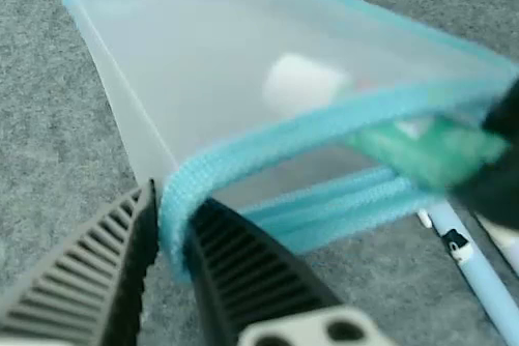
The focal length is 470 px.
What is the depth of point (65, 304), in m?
0.083
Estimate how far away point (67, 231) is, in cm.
20.7
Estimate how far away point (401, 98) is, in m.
0.117
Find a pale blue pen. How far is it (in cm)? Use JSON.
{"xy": [487, 282], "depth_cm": 19.0}
